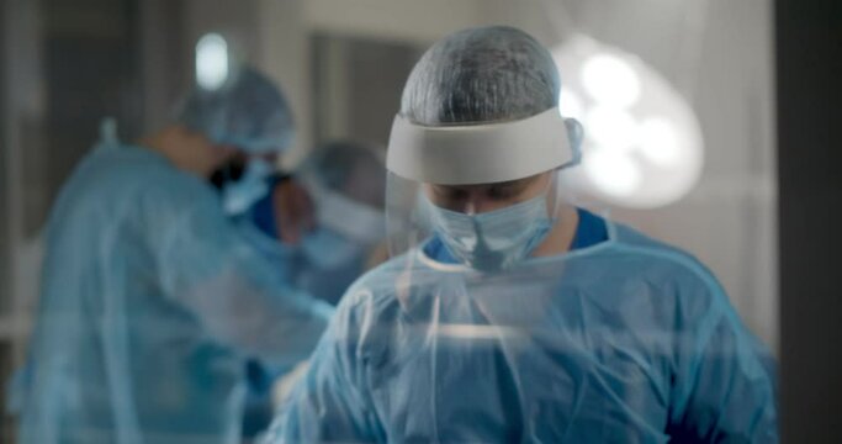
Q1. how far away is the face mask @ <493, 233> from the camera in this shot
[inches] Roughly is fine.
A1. 65 inches.

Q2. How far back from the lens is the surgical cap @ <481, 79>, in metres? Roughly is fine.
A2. Its depth is about 1.61 metres.

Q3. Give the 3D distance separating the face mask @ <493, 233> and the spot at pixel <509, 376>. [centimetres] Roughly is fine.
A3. Close to 17 centimetres.

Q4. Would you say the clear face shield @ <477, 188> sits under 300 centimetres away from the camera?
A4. Yes.

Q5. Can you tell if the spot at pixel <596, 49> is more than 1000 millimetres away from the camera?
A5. Yes.

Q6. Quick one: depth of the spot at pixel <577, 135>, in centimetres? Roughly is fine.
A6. Approximately 168 centimetres.

